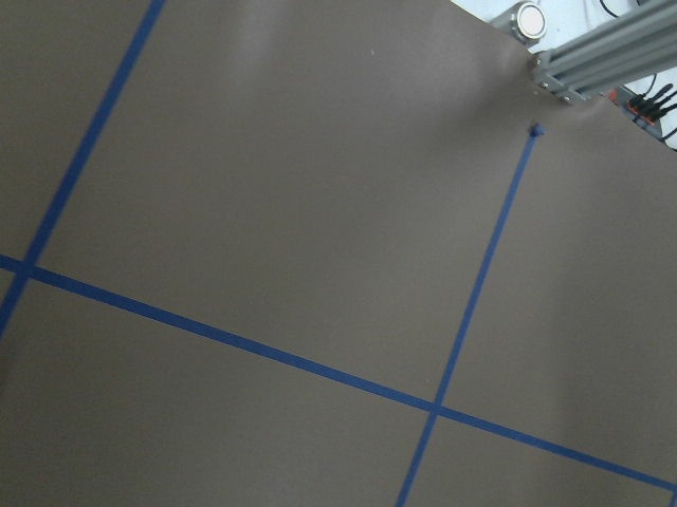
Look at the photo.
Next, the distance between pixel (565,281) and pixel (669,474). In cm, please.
Straight line: 30.7 centimetres.
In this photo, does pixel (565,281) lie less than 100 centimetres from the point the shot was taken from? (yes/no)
Yes.
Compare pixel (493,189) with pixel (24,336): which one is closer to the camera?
It's pixel (24,336).
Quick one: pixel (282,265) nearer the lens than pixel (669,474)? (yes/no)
Yes.
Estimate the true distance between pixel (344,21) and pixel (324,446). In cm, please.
Roughly 40.8 centimetres in a straight line.
